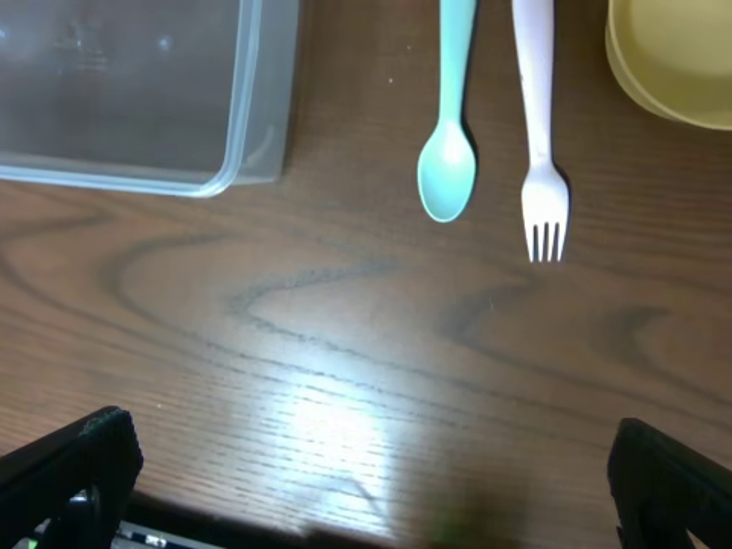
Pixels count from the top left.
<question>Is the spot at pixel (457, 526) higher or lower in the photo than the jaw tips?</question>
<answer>The spot at pixel (457, 526) is lower in the photo.</answer>
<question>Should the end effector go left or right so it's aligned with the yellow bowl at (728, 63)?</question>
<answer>For the yellow bowl at (728, 63), it's right.</answer>
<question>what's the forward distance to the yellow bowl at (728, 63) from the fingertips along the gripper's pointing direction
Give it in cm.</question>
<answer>Looks like 21.6 cm.</answer>
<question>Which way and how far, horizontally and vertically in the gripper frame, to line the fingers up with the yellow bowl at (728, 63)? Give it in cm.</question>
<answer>The gripper should go 19.3 cm to the right and 6.4 cm up.</answer>
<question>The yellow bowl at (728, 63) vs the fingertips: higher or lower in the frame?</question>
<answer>The yellow bowl at (728, 63) is higher in the frame.</answer>
